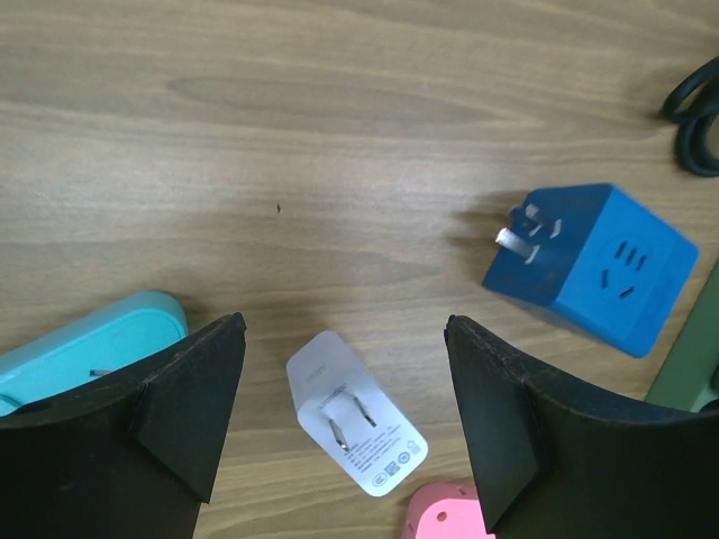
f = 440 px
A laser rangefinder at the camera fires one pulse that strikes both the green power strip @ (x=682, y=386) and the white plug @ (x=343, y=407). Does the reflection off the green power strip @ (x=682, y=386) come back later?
Yes
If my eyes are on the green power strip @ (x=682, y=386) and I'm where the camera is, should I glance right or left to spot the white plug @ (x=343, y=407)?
Left
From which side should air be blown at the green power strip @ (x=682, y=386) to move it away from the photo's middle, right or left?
Left
